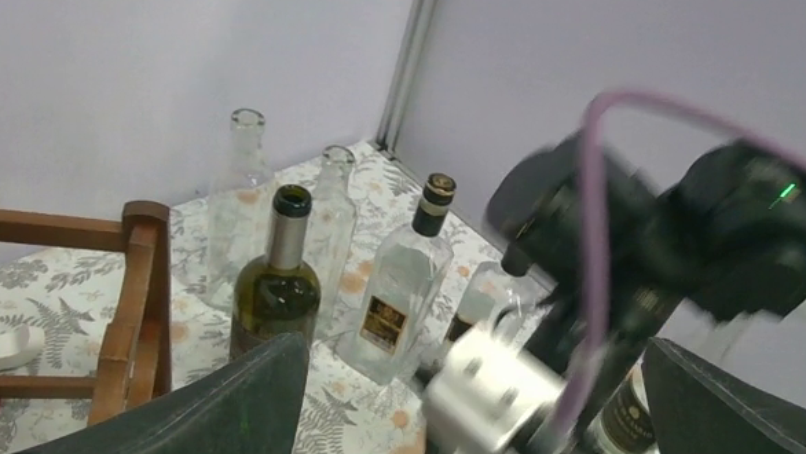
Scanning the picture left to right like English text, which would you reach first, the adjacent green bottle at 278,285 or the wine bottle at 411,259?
The adjacent green bottle.
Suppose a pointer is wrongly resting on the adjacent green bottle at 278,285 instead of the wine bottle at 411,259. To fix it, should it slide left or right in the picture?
Right.
